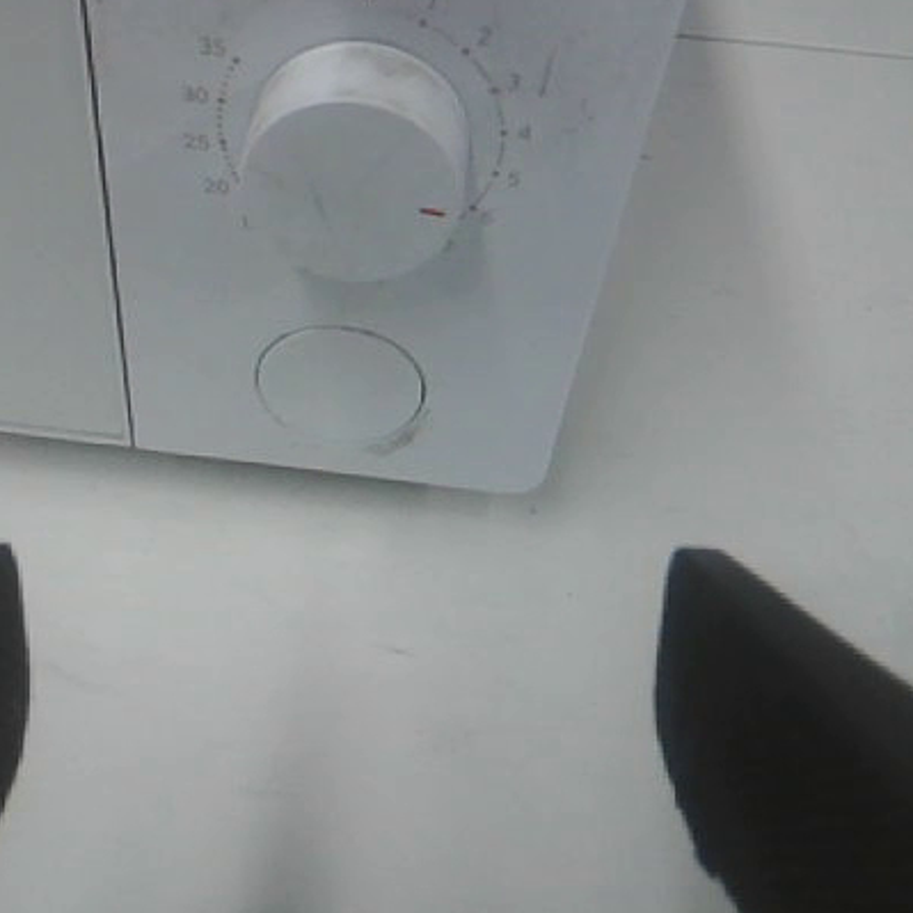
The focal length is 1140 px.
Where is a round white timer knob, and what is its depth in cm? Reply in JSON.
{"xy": [353, 163], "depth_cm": 18.0}
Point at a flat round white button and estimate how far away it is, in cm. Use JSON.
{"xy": [344, 390], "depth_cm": 24.0}
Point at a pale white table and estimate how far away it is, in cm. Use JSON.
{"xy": [859, 284], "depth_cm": 35.1}
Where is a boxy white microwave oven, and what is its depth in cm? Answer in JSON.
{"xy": [618, 28], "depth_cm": 17.7}
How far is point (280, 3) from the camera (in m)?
0.181
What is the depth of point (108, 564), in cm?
25.9
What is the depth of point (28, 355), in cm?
24.6
